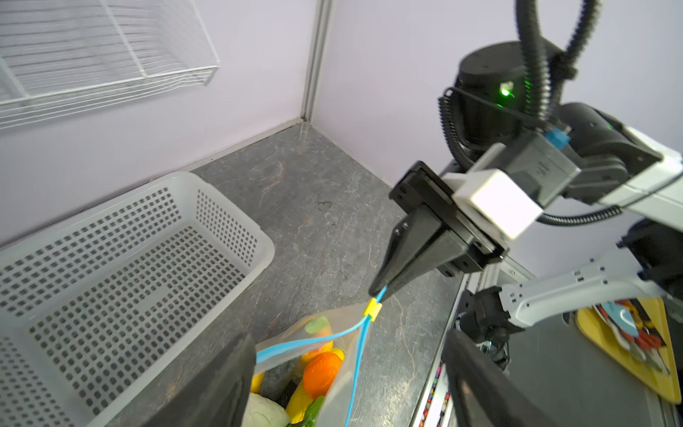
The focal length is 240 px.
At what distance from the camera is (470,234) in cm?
18.8

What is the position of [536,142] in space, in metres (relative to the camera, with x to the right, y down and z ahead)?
(0.090, -0.030, 0.114)

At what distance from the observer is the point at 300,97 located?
848mm

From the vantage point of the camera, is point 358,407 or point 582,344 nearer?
point 358,407

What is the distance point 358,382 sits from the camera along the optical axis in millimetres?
441

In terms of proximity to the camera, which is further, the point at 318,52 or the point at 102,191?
the point at 318,52

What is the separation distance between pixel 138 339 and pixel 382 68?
0.786 meters

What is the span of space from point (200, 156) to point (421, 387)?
0.735 m

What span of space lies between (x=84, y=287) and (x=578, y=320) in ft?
3.640

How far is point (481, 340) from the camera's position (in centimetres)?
48.6

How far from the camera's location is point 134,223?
17.18 inches

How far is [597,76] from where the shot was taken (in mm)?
480

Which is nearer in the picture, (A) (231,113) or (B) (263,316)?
(B) (263,316)

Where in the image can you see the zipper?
(295, 347)

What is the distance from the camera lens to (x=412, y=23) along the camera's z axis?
605 mm

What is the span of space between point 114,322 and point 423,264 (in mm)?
496

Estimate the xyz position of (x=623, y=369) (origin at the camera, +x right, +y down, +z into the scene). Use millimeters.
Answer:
(715, 384, 618)

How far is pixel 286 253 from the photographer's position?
0.550 metres
